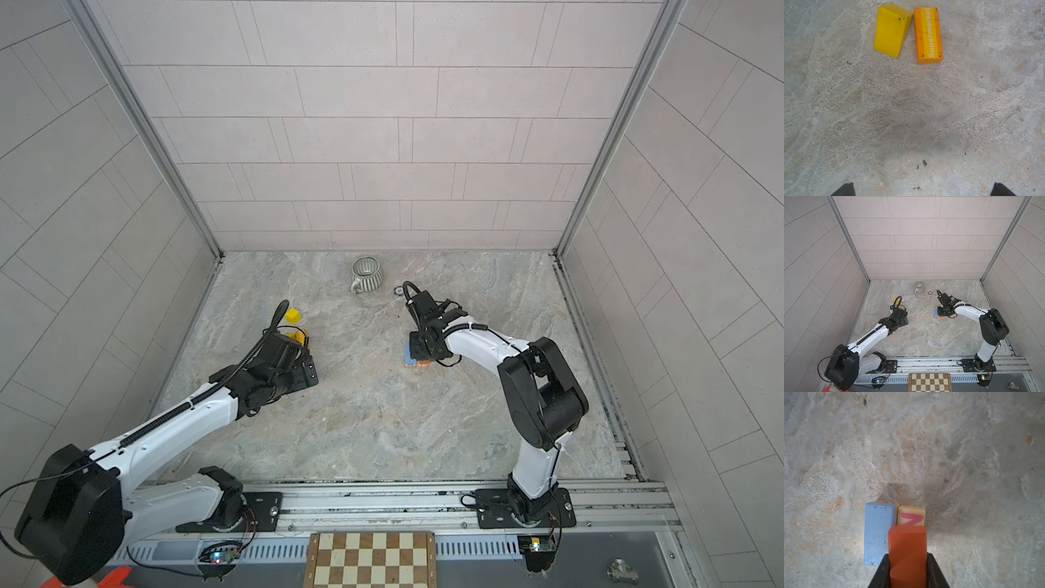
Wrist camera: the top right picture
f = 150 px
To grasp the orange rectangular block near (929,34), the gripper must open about 2.8 cm.
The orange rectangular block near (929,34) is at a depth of 16.6 cm.
